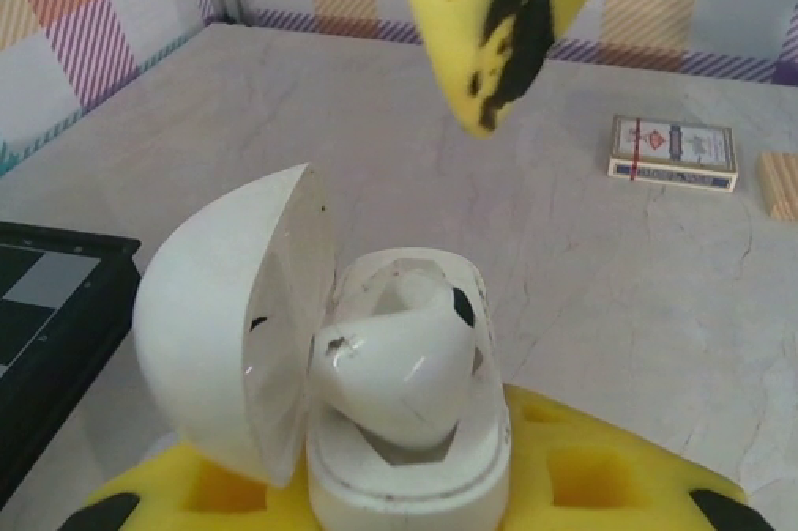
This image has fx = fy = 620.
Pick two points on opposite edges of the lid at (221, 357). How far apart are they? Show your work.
Real size ~ 3.1 cm
Opposite edges: (203, 454), (255, 181)
Apparent size = sqrt((255 - 203)**2 + (454 - 181)**2) = 278 px
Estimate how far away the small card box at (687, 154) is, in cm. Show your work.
Real size ~ 8.6 cm
Opposite edges: (612, 146), (735, 160)
Apparent size = sqrt((735 - 612)**2 + (160 - 146)**2) = 124 px
Distance from the camera = focal length * real size / apparent size = 620 * 8.6 / 124 = 43.0 cm
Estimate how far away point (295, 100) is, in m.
0.597
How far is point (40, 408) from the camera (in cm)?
32.9
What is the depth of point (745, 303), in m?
0.369
